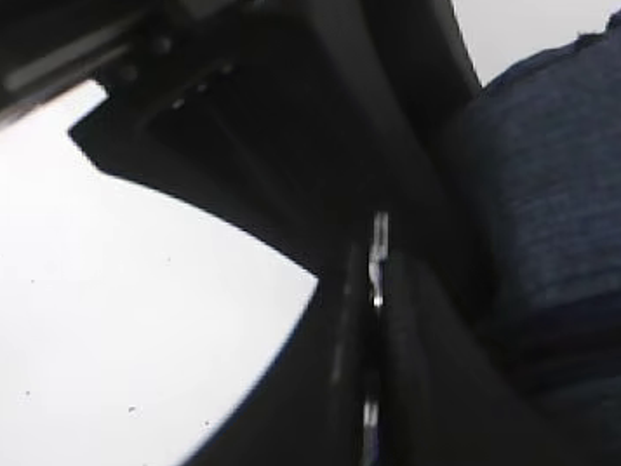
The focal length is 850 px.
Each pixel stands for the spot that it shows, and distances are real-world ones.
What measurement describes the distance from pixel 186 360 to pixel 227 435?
0.29 meters

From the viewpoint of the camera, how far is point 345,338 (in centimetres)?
9.6

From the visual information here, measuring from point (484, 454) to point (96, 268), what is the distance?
0.33m

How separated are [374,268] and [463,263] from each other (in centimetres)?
3.8

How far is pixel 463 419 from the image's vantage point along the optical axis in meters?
0.08

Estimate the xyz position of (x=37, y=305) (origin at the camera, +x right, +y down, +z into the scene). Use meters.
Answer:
(-0.116, 0.030, 0.385)

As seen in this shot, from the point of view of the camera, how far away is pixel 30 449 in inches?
13.99

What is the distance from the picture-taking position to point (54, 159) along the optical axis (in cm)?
42.0

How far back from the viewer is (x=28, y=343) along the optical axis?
377 millimetres

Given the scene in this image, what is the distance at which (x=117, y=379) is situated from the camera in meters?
0.36

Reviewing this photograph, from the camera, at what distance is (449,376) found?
8.7cm

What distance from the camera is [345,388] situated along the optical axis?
87 millimetres

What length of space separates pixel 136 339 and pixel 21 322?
0.05 m

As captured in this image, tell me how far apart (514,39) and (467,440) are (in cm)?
37.1

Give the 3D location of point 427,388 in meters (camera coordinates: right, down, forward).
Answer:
(0.012, 0.015, 0.086)

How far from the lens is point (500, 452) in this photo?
75 millimetres

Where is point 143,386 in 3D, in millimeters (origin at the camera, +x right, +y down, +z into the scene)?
(-66, 61, 360)
